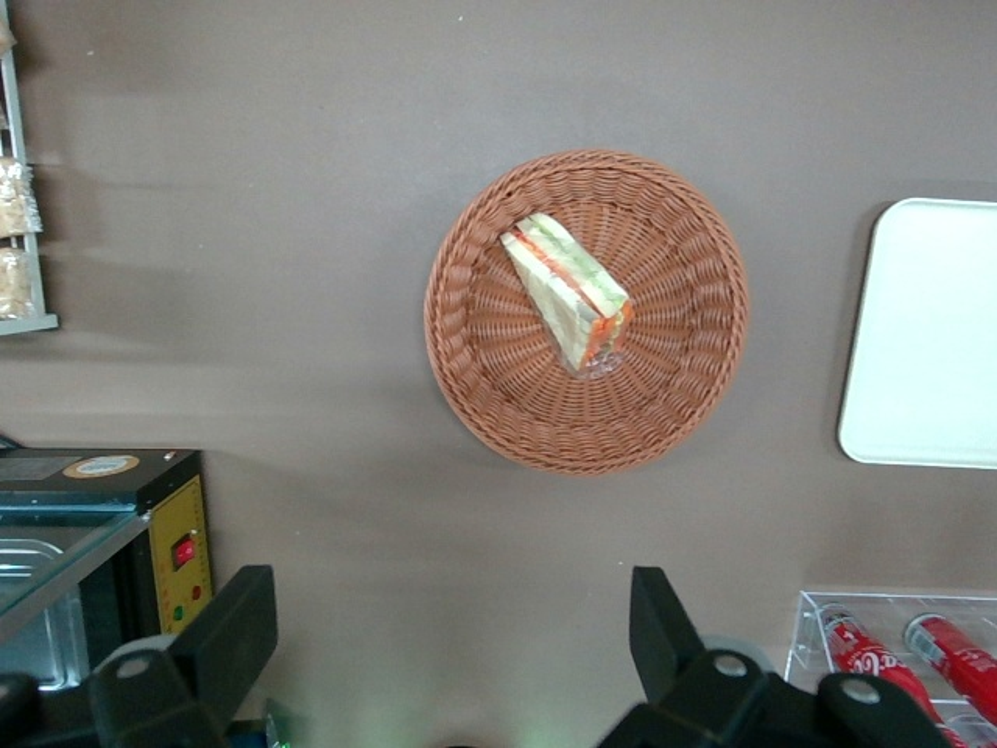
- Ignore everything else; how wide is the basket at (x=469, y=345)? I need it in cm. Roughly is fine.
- approx. 29 centimetres
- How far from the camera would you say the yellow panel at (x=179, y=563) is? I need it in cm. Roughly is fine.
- approx. 58 centimetres
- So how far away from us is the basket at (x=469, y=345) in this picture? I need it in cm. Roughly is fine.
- approx. 59 centimetres
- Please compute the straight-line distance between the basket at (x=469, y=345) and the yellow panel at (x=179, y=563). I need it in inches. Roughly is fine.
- approx. 14 inches
